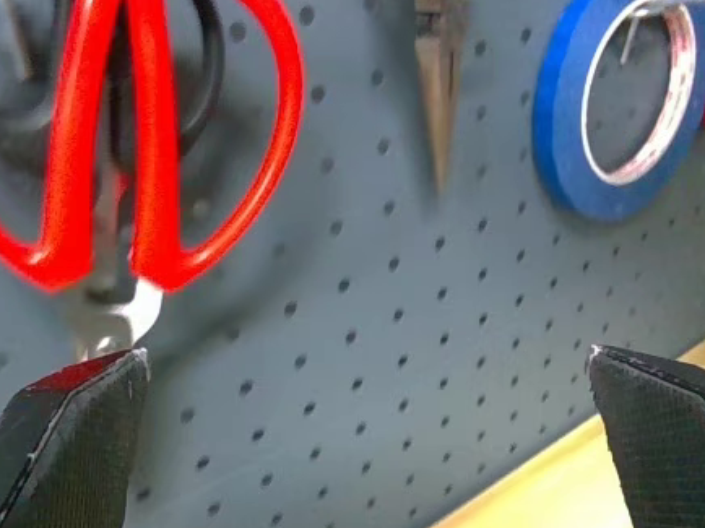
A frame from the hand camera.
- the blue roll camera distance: 11.9 inches
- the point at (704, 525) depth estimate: 3.0 inches
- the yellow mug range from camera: No yellow mug visible
